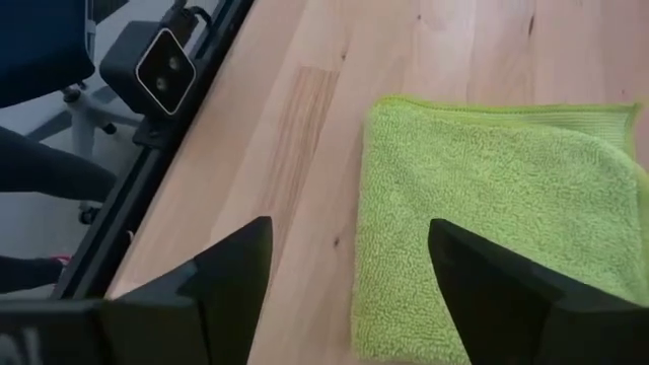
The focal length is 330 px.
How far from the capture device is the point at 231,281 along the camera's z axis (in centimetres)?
7.0

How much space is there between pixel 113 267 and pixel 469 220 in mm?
215

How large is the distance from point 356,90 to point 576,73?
0.16m

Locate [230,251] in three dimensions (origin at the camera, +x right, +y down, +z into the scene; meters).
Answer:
(-0.023, 0.016, 0.079)

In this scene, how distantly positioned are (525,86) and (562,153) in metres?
0.07

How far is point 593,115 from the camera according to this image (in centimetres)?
20.2

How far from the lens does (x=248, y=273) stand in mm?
82

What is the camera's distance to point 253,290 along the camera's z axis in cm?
8.6

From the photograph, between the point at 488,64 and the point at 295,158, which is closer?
the point at 295,158

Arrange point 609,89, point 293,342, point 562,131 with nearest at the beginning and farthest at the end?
point 293,342
point 562,131
point 609,89

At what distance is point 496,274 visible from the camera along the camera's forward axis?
0.07 m

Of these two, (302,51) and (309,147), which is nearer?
(309,147)

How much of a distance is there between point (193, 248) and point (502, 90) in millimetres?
236

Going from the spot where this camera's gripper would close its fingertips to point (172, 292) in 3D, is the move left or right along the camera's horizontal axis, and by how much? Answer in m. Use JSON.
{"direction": "left", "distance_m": 0.039}

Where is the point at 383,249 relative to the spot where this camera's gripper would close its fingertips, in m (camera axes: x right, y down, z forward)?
(0.022, 0.019, 0.077)

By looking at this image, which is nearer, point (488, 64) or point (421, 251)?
point (421, 251)

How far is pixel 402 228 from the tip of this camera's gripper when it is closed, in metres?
0.09

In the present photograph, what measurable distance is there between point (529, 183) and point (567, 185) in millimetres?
19

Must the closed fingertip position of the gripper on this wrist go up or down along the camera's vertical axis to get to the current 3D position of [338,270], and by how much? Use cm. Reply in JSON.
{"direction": "down", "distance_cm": 3.1}

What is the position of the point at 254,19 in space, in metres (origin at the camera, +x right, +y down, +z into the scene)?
(-0.061, -0.139, 0.279)

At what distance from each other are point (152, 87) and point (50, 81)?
2.660 ft

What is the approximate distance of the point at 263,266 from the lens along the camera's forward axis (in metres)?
0.10

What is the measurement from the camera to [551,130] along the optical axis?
203mm

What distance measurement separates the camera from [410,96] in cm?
22.3

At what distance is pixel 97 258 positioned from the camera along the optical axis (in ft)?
0.65

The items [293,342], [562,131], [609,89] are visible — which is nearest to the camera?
[293,342]

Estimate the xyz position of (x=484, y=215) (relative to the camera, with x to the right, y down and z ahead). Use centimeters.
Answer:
(9.4, 1.9, 19.4)
